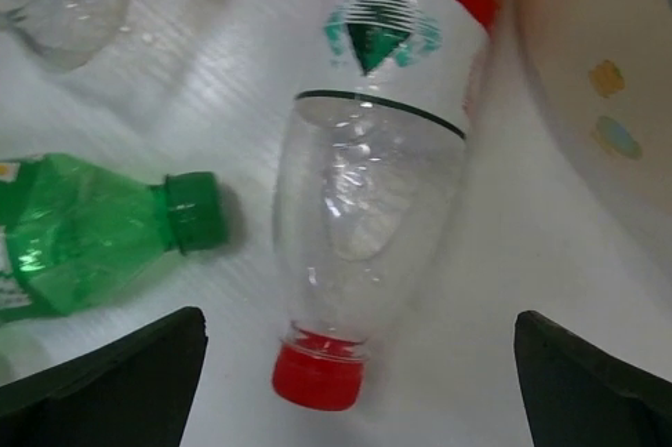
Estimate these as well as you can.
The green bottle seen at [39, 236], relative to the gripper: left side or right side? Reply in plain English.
In the photo, the green bottle seen at [39, 236] is found to the left of the gripper.
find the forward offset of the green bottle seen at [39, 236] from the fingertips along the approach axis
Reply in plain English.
The approach depth from the fingertips to the green bottle seen at [39, 236] is about 1.5 inches.
